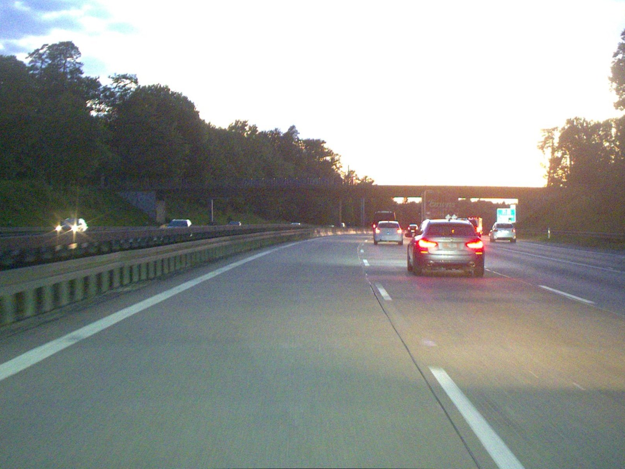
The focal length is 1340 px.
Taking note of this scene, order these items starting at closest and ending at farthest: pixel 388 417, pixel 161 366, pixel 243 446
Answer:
1. pixel 243 446
2. pixel 388 417
3. pixel 161 366

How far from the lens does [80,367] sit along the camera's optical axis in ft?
42.4

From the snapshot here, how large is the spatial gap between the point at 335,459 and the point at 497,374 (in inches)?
192

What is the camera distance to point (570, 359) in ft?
46.9

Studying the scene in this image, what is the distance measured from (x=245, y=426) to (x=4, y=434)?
166 centimetres

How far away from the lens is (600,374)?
12.9 metres

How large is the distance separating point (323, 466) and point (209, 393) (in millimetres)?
3305

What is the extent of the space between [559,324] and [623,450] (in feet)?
34.1

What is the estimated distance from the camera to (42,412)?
10039 mm

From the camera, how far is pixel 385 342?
51.5 ft

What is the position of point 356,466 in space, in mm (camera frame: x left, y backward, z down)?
(-265, -8095, 1392)

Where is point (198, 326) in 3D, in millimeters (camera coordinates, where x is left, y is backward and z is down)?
(1528, -17895, 1214)

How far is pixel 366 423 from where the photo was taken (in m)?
9.74

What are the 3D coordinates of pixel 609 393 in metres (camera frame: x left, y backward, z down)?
(-2.54, -11.49, 1.35)

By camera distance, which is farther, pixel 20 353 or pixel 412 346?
pixel 412 346

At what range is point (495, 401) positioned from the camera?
1097cm

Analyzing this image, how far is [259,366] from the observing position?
13.3 meters

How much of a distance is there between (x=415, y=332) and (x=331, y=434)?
26.6 feet

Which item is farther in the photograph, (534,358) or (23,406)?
(534,358)

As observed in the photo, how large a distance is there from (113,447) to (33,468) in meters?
0.90

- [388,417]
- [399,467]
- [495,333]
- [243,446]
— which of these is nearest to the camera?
[399,467]

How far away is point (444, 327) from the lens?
59.7ft
